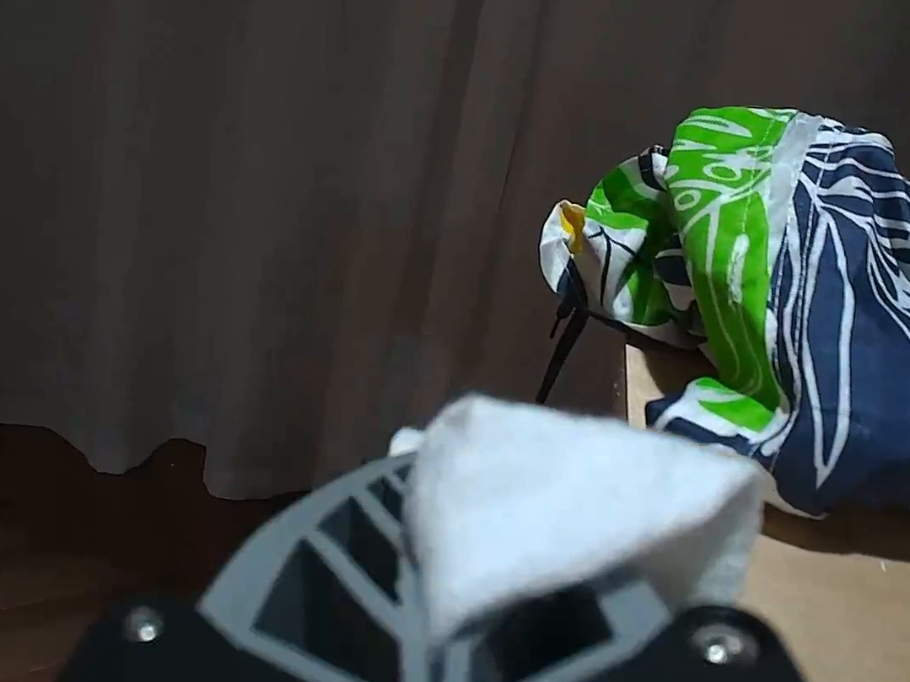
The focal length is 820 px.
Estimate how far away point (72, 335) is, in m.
1.26
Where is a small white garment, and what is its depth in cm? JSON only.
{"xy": [526, 498], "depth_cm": 9.3}
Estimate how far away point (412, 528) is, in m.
0.09
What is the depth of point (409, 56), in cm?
99.5
